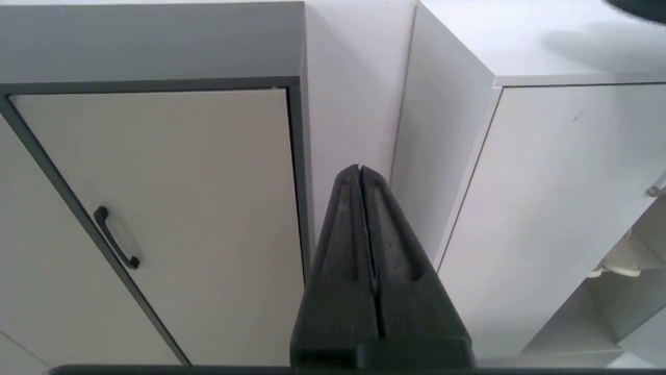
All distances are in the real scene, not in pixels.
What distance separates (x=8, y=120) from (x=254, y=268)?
11.66 inches

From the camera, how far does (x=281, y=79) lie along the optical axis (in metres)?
0.294

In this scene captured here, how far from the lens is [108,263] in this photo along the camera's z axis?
43.4 centimetres

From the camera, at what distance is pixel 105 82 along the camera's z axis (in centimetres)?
28.9

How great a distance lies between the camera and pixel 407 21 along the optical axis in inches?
20.08

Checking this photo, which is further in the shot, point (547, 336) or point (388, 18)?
point (547, 336)

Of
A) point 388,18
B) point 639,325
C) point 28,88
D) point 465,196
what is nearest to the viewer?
point 28,88

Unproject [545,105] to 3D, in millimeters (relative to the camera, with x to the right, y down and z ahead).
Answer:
(200, -81, 311)

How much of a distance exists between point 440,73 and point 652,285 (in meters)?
0.620

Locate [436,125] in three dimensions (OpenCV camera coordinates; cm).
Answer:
(13.5, -8.7, 43.4)

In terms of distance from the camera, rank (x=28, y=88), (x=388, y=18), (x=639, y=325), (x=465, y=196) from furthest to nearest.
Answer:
(x=639, y=325)
(x=388, y=18)
(x=465, y=196)
(x=28, y=88)

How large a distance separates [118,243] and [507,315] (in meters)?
0.612

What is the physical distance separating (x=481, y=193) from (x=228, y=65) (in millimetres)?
299

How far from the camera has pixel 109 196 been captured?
0.362m

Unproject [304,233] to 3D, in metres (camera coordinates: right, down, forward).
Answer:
(-0.034, 0.051, 0.421)

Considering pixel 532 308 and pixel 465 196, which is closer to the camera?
pixel 465 196

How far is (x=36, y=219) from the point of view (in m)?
0.374

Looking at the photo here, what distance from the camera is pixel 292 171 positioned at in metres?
0.354

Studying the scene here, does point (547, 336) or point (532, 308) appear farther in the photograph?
point (547, 336)

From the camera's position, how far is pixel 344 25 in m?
0.511

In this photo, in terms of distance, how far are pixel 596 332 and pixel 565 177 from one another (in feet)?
1.929

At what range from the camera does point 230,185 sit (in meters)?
0.361

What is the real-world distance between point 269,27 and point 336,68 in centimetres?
18.7
